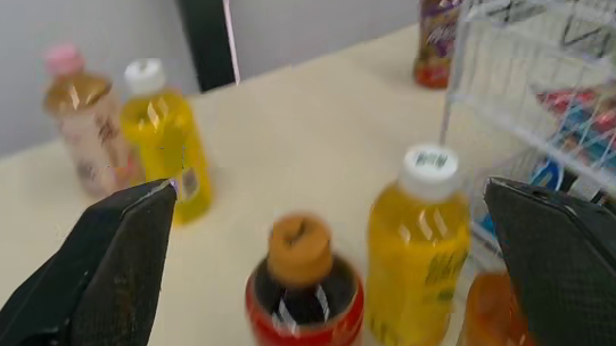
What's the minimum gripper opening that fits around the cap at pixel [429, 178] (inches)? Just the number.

1.1

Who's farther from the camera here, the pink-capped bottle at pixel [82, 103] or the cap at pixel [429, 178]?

pink-capped bottle

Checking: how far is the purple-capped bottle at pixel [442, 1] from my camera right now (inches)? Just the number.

20.7

